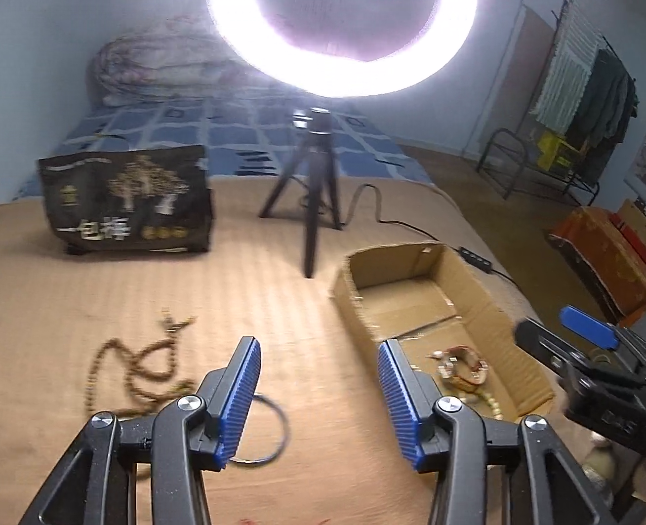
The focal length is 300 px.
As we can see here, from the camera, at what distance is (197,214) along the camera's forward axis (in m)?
0.329

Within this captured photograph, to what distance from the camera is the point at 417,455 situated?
6.6 centimetres

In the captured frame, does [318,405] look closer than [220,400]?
No

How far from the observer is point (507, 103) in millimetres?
1704

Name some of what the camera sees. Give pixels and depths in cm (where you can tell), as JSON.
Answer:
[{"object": "thin dark bangle", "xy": [282, 418]}, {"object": "tan mat", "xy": [69, 283], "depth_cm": 28.4}, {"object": "watch", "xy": [461, 369]}, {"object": "brown bead strand", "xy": [138, 367]}, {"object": "open cardboard box", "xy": [478, 298], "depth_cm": 34.7}]

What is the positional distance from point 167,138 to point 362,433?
2.336 ft

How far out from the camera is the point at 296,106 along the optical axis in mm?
936

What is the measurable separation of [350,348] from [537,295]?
109.6 cm

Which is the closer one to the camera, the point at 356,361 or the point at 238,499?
the point at 238,499

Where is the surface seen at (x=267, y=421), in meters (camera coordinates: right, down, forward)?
(-0.049, 0.142, 0.243)

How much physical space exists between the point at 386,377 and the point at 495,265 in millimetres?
496

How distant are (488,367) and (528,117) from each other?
1899mm

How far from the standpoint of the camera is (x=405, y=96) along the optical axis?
1.576m

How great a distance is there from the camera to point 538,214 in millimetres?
1629

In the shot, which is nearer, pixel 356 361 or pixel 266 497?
pixel 266 497

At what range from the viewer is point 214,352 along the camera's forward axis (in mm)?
280

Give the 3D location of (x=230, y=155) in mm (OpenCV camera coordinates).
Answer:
(-197, -231, 607)

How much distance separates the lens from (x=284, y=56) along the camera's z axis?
246 millimetres
